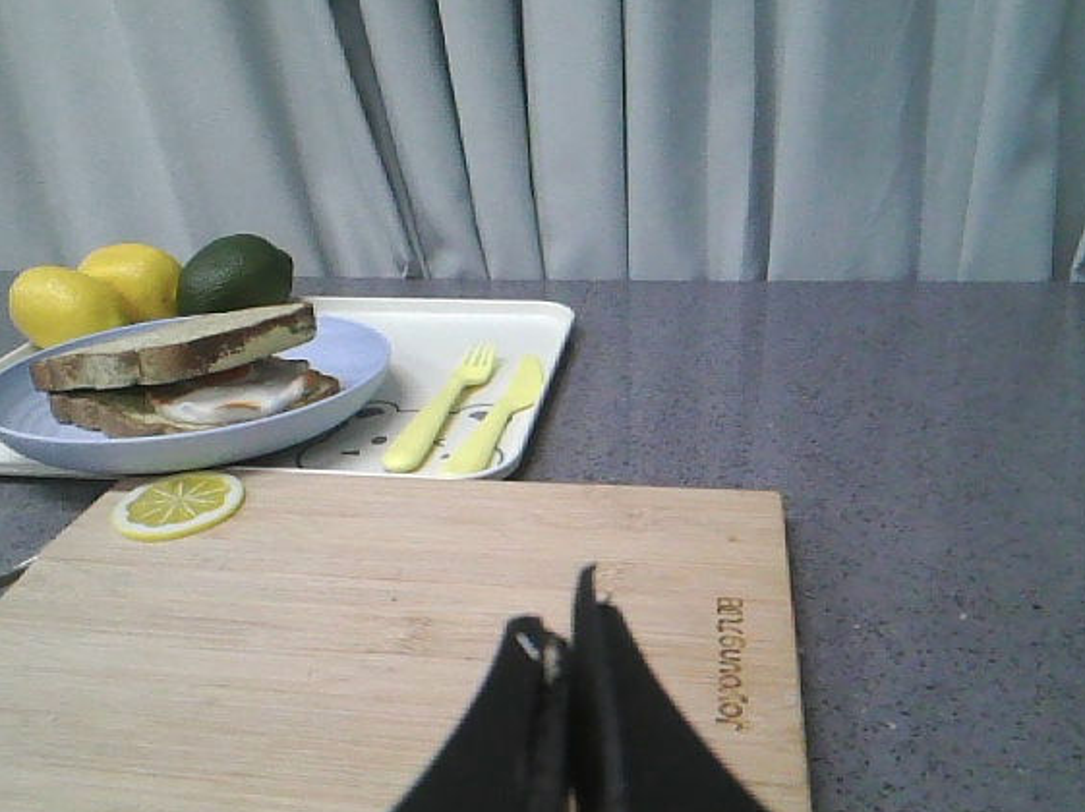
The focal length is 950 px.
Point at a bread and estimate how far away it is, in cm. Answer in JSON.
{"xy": [200, 345], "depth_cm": 47.4}
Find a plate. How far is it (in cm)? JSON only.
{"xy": [351, 350], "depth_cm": 60.2}
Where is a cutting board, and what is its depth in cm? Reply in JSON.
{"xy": [178, 722], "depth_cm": 33.0}
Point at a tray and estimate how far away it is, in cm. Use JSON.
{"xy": [428, 331], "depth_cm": 68.7}
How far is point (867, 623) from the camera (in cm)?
38.5
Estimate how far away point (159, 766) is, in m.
0.313
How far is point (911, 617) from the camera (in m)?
0.386
